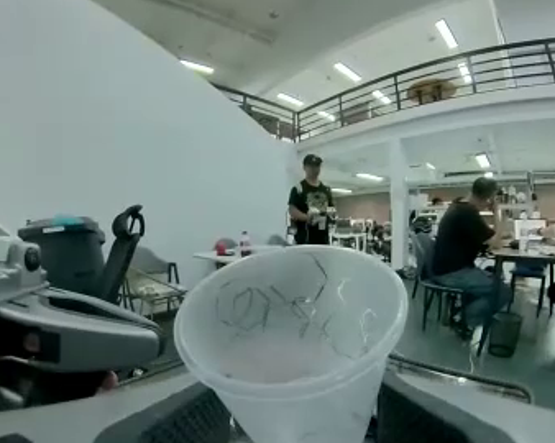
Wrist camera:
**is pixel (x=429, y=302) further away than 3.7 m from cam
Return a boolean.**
false

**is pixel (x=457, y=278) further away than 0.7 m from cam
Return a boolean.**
true

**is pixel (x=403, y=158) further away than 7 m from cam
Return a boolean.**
false

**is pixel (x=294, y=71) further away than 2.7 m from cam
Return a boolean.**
true

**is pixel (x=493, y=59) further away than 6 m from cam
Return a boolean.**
false

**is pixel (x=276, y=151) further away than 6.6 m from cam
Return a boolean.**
false

